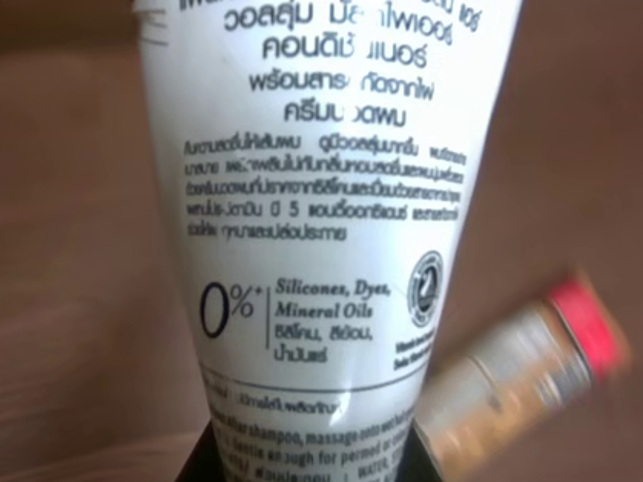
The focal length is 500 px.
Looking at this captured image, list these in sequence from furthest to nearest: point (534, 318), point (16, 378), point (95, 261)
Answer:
point (534, 318)
point (95, 261)
point (16, 378)

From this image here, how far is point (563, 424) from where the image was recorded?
1.592ft

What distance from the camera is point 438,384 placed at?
44.4 centimetres

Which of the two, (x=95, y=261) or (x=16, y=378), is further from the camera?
(x=95, y=261)

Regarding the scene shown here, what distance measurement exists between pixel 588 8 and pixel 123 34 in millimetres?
569

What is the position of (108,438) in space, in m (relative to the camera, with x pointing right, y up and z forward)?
(-0.173, -0.160, 0.394)

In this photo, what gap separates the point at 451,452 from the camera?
41.9 cm

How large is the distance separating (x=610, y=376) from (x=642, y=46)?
1.463 feet

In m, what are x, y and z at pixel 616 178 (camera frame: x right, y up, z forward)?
(0.342, 0.072, 0.593)

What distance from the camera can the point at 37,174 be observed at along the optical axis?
44.6 cm

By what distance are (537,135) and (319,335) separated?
0.60m

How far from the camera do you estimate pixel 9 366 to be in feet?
1.29

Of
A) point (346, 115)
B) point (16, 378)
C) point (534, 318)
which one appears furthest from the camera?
point (534, 318)

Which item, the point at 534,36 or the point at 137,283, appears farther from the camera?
the point at 534,36

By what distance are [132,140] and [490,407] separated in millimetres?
411

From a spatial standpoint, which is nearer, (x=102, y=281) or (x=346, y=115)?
(x=346, y=115)

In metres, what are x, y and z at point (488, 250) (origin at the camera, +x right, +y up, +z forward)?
(0.173, -0.010, 0.526)

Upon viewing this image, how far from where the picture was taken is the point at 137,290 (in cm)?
43.5

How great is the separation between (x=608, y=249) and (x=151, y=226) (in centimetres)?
48.5

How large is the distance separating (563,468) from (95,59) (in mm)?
606

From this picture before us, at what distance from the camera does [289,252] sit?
0.06 metres

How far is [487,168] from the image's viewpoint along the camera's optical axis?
558 mm

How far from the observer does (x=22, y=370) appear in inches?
15.51
